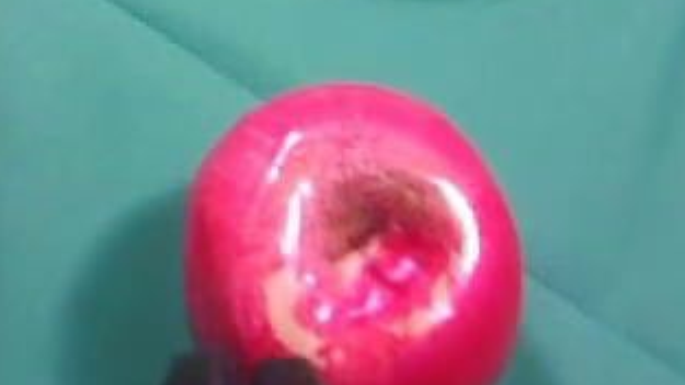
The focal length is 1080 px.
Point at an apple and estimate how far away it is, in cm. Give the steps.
Pixel: (355, 248)
Endpoints: (199, 167), (516, 335)
Span in pixels = √((516 − 199)² + (335 − 167)²) = 359 px
Actual span ≈ 7.5 cm
Depth = focal length × actual span / span in pixels = 1080 × 7.5 / 359 = 22.6 cm
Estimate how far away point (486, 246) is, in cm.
22.0
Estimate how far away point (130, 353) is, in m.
0.280
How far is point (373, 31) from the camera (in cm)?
30.7
